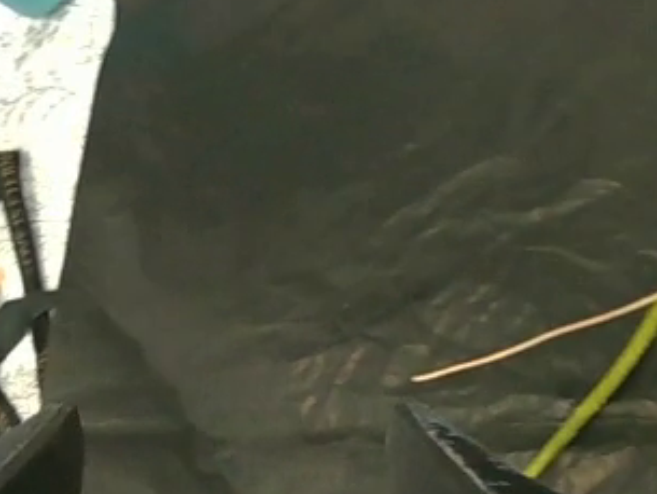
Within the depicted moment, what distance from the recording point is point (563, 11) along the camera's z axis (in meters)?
0.323

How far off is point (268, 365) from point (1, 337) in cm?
23.2

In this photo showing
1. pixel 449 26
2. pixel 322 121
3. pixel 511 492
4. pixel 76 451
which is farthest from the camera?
pixel 322 121

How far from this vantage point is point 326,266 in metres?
0.360

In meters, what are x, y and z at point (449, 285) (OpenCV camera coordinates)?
(0.044, 0.015, 0.319)

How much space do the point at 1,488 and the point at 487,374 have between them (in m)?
0.224

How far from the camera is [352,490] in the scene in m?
0.320

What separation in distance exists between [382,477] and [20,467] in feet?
0.738

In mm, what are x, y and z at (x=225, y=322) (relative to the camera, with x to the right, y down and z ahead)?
(-48, 35, 386)

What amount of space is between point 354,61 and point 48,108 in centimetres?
26.7

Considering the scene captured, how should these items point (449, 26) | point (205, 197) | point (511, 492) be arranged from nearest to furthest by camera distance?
point (511, 492), point (449, 26), point (205, 197)

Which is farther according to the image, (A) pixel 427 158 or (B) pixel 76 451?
(A) pixel 427 158

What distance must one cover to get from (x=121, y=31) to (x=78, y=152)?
0.078m

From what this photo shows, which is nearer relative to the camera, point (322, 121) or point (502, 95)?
point (502, 95)

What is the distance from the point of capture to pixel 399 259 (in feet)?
1.105

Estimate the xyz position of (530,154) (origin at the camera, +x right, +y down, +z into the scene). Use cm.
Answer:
(7.1, -3.2, 31.4)

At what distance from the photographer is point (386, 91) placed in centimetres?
36.7

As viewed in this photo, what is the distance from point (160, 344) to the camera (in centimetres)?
40.7

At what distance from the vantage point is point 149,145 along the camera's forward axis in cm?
45.7

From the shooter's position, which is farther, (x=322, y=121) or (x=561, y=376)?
(x=322, y=121)

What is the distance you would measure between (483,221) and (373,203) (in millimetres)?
53

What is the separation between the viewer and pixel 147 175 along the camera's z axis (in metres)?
0.450

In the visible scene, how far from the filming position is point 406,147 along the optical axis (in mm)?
351
